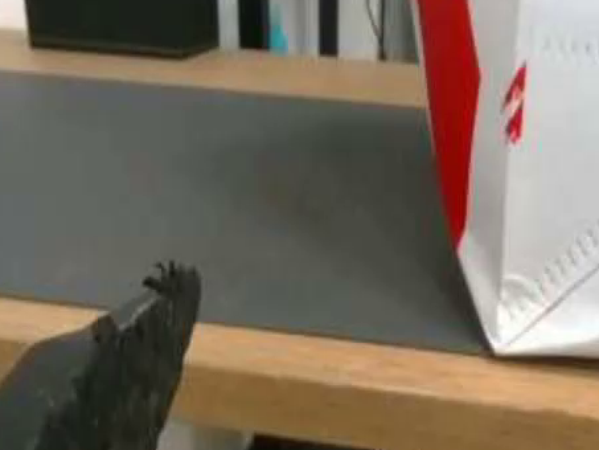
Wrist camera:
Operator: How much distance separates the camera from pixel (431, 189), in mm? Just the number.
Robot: 460
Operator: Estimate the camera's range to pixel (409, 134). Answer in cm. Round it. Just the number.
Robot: 58
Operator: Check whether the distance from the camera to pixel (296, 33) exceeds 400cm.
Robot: Nope
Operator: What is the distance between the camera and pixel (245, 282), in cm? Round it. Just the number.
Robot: 35
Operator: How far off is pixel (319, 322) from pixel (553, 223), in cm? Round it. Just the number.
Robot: 12
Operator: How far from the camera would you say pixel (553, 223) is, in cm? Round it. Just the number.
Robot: 26
